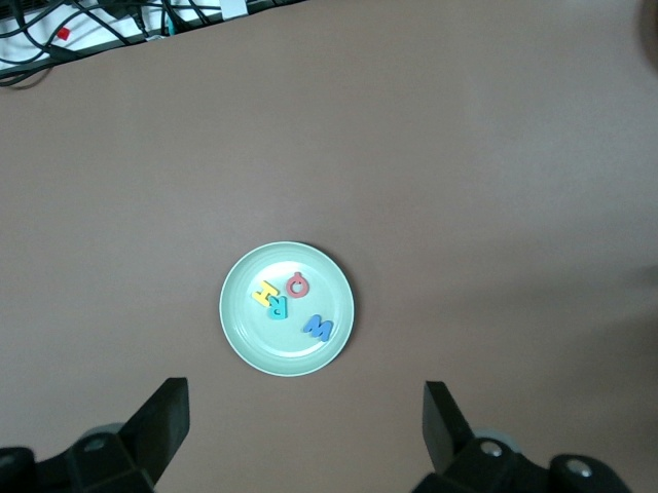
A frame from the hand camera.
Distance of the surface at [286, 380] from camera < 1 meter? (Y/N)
Y
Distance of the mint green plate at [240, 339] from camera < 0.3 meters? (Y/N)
N
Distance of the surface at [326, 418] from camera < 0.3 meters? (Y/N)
N
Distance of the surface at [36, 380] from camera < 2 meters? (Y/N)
Y
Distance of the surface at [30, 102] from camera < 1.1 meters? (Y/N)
Y
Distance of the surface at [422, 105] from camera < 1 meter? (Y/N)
Y
